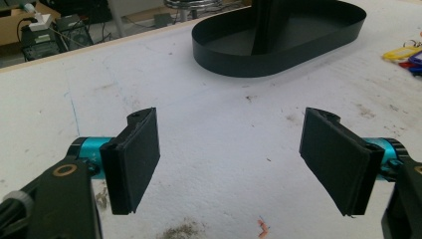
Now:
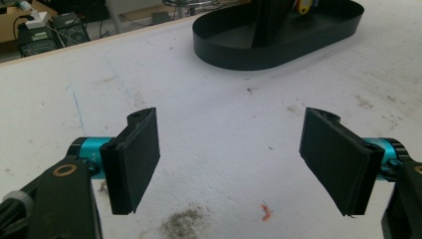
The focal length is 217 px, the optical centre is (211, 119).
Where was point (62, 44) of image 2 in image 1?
[65, 46]
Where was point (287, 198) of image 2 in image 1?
[284, 214]
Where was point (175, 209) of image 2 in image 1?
[170, 224]
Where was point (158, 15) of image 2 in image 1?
[161, 17]
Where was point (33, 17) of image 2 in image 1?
[36, 19]
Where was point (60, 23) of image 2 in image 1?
[63, 25]
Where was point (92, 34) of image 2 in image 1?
[94, 36]
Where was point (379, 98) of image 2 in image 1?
[381, 107]
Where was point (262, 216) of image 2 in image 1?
[258, 233]
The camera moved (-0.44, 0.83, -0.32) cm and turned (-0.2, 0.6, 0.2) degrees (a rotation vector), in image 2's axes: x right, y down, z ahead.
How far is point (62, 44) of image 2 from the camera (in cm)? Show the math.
Match in image 1: (65, 46)
Lens distortion: small
Without the rotation = (65, 46) rotated by (0.2, -0.6, -0.2) degrees = (61, 45)
Shift in x = 61 - 62 = -1 px, too small to triangulate
Depth ≈ 131.1 cm
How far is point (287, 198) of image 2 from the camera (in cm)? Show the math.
Match in image 1: (284, 214)
Lens distortion: small
Without the rotation = (284, 214) rotated by (0.2, -0.6, -0.2) degrees = (282, 213)
Shift in y = 213 - 198 = 15 px
Pixels from centre = 213 - 119 = 94 px
Depth = (focal length * move down - pixels from centre * move ahead) / shift = (217 * 0.83 - 94 * (-0.32)) / 15 = (180.11 - (-30.08)) / 15 = 210.19 / 15 = 14.0 cm
